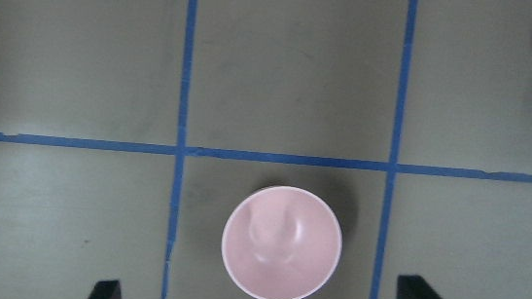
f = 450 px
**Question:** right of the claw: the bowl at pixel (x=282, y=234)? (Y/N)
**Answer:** Y

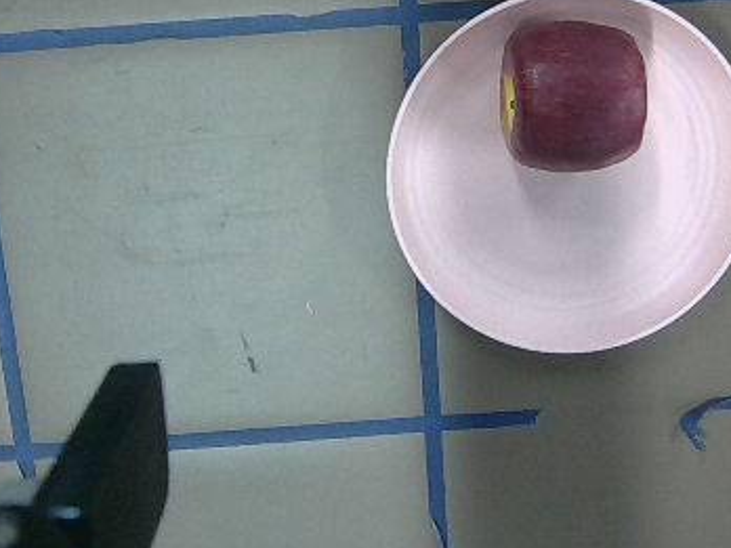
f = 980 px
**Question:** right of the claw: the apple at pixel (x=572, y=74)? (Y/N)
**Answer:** Y

